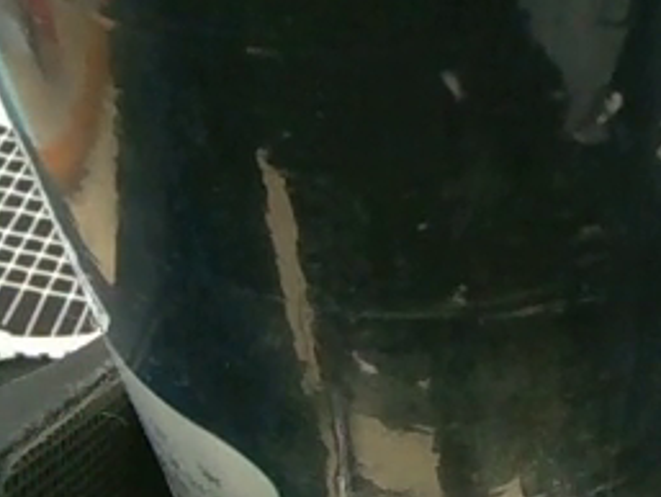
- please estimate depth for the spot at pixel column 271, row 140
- 64 millimetres
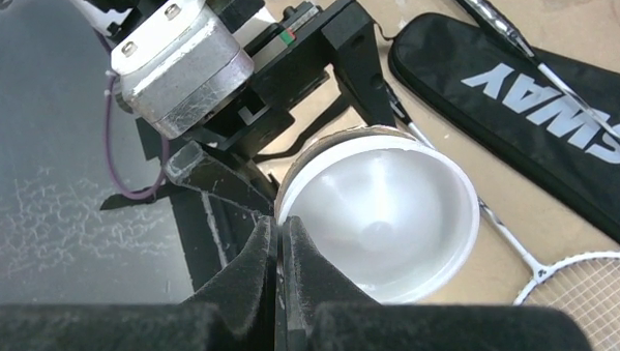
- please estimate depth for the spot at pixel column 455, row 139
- 544 millimetres
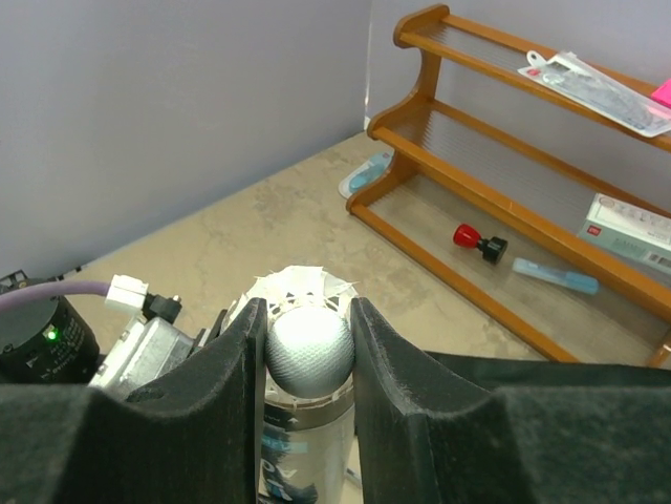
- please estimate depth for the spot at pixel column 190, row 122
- 757 millimetres
